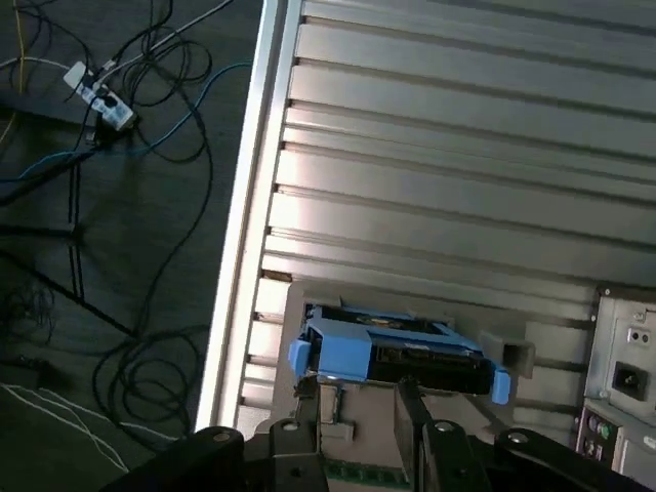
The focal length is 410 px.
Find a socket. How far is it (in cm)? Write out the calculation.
Pixel: (624, 379)
Endpoints: (624, 394), (637, 368)
Span in pixels = √((637 - 624)² + (394 - 368)²) = 29 px
True span ≈ 2.4 cm
Depth = focal length · true span / span in pixels = 410 · 2.4 / 29 = 33.9 cm
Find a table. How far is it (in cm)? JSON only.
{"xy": [461, 153], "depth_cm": 37.1}
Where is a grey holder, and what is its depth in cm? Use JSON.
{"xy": [359, 300], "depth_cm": 36.3}
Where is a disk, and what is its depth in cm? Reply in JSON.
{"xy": [394, 354], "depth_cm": 21.6}
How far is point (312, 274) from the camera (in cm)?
37.2
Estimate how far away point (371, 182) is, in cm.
37.1
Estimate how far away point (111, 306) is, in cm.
120.4
